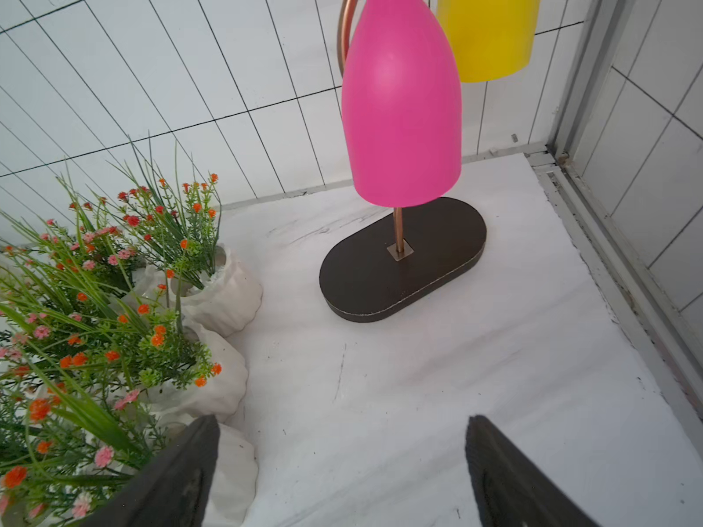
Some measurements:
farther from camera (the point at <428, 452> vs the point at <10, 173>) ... the point at <10, 173>
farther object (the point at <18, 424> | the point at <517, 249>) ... the point at <517, 249>
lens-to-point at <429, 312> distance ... 332 mm
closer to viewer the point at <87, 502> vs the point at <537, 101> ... the point at <87, 502>
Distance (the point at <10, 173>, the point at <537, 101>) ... 890 mm
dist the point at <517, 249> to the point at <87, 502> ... 412 mm
